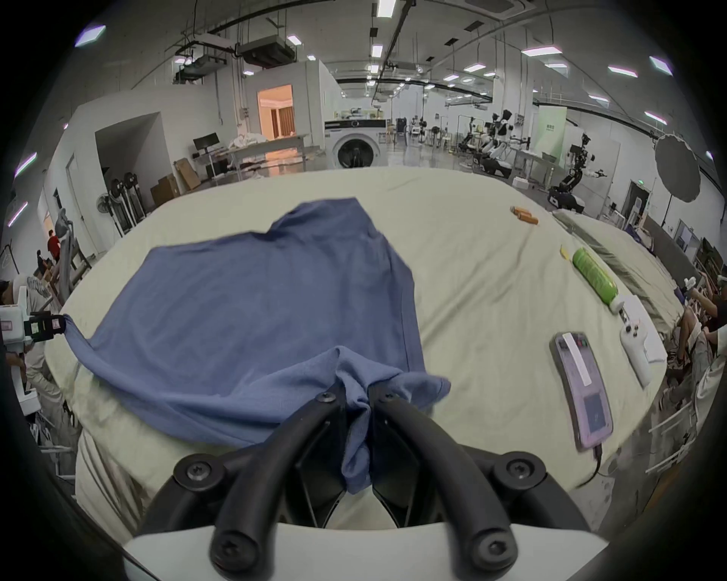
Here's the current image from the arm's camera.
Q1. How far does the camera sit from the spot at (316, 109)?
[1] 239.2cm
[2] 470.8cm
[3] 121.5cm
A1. [2]

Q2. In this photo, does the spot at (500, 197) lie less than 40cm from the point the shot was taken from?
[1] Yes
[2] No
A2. [2]

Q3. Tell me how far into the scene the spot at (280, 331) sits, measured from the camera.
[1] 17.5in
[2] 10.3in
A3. [2]

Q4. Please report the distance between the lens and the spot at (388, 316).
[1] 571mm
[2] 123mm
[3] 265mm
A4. [3]

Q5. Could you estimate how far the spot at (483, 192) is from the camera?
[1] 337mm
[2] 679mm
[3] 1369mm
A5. [2]

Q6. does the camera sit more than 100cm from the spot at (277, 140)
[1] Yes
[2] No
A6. [1]

